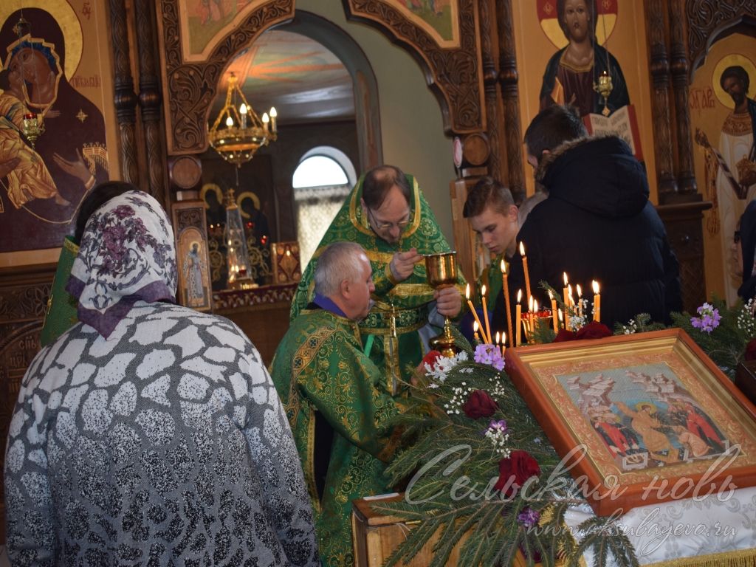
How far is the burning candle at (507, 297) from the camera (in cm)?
228.5
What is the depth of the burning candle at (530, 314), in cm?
228.8
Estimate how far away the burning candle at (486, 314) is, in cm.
221.7
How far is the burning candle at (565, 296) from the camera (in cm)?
230.7
